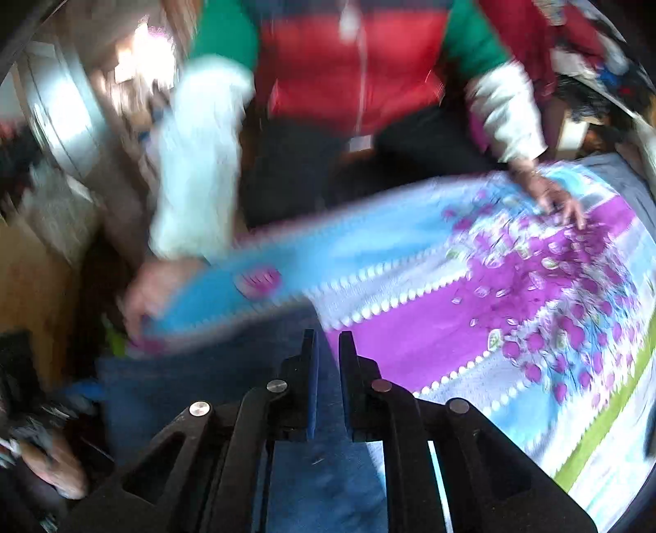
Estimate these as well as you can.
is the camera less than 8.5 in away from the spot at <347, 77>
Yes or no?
No
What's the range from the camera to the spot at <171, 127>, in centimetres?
About 24.3 cm.
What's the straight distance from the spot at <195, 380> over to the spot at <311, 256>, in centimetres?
It's about 11.6 cm.
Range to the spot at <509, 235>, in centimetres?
Approximately 17.1 cm.
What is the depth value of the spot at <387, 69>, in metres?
Around 0.259 m.
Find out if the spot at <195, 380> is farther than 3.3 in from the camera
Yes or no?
Yes
